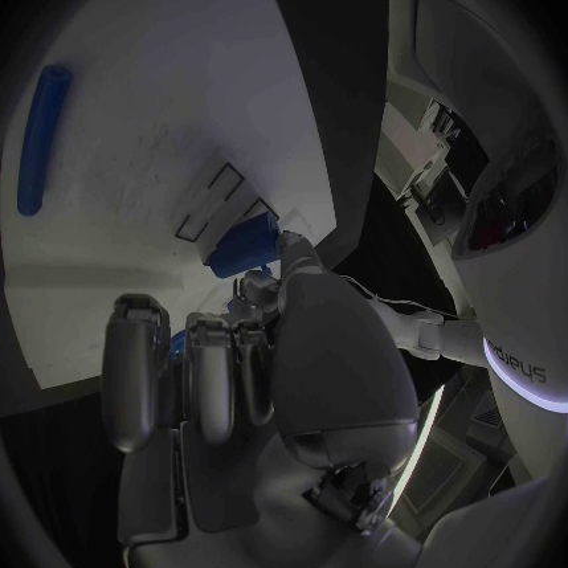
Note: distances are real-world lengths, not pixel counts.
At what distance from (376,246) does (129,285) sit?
1.347 meters

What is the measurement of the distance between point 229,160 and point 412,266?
1383 millimetres

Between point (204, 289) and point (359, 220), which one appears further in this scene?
point (359, 220)

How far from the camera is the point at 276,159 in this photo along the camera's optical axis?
129mm

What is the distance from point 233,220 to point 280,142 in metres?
0.060

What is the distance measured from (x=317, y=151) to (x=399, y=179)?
1.442 m

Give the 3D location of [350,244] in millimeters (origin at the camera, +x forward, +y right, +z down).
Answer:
(561, 218, -106)

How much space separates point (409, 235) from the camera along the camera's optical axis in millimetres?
1136

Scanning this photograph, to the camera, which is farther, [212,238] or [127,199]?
[212,238]

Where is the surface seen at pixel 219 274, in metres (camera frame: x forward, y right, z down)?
(0.147, -0.056, -0.007)

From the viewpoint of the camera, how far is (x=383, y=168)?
1219 millimetres

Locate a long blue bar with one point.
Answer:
(47, 138)

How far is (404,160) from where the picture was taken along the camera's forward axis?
102.7cm

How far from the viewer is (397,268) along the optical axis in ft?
3.684

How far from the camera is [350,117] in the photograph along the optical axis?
0.442 feet

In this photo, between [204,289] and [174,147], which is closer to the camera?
[174,147]

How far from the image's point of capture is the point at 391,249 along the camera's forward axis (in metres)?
1.152

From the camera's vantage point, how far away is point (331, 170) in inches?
7.31
